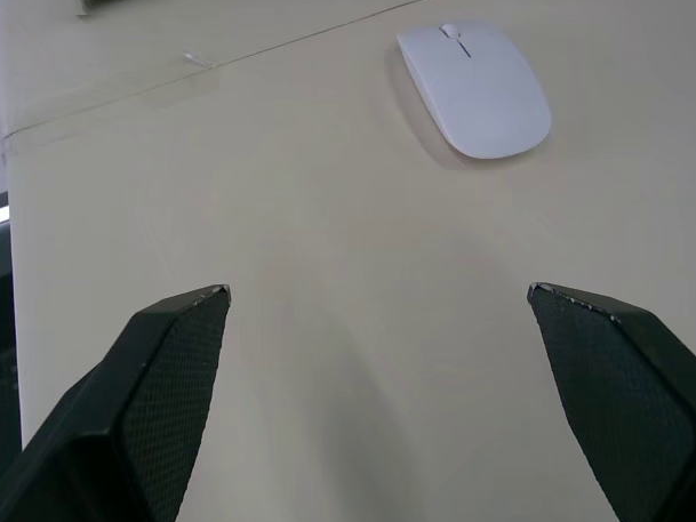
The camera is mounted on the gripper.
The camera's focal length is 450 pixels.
Depth of the spot at (x=223, y=64) from the viewer in m?

It's about 0.306 m away.

What's the distance to the spot at (x=641, y=351) from the camera position in m?

About 0.066 m.

Which has the larger depth value, the spot at (x=385, y=386) or the spot at (x=176, y=114)?

The spot at (x=176, y=114) is more distant.

What's the depth of the spot at (x=57, y=106) in this frame in m?

0.291 m or so.

How far into the scene is the spot at (x=332, y=435), counting from the camera in m?

Close to 0.162 m.

